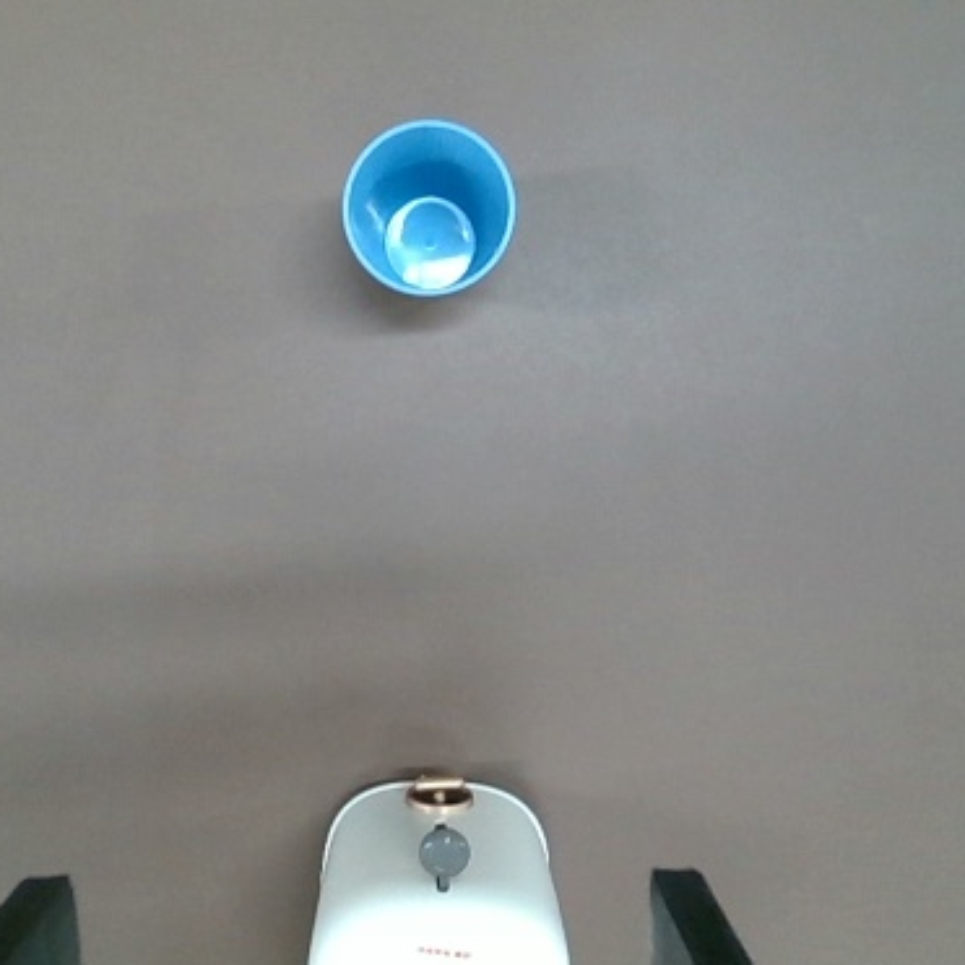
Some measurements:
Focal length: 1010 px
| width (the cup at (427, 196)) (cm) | 8.9 |
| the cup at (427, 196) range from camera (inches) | 23.0 |
